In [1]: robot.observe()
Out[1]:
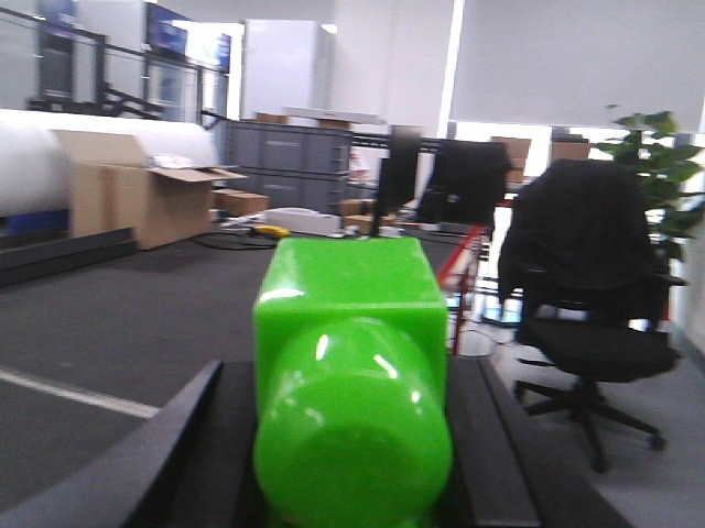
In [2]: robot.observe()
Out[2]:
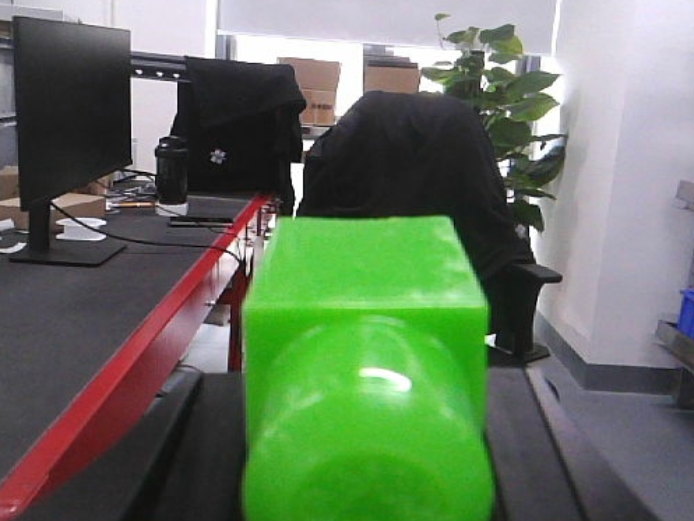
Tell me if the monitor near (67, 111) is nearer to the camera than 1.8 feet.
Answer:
No.
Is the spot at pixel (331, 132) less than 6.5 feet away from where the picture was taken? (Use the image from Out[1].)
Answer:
No.
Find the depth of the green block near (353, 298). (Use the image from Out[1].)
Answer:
From the lens, the green block near (353, 298) is about 0.3 feet away.
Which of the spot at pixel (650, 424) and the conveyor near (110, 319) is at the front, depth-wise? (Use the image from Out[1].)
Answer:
Of the spot at pixel (650, 424) and the conveyor near (110, 319), the camera is closer to the conveyor near (110, 319).
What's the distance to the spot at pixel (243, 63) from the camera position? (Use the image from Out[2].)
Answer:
The camera sees the spot at pixel (243, 63) at a depth of 6.7 feet.
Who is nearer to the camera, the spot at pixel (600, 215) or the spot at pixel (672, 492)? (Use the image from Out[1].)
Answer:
Looking at the spot at pixel (600, 215) and the spot at pixel (672, 492), what sits nearer the lens is the spot at pixel (672, 492).
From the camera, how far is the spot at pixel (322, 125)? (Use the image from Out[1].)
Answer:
From where the picture was taken, the spot at pixel (322, 125) is about 9.1 feet away.
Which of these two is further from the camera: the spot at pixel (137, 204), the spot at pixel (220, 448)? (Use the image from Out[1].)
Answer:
For the spot at pixel (137, 204) versus the spot at pixel (220, 448), the deeper object is the spot at pixel (137, 204).
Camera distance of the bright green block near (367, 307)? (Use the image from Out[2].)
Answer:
The bright green block near (367, 307) sits 0.3 feet from the camera.
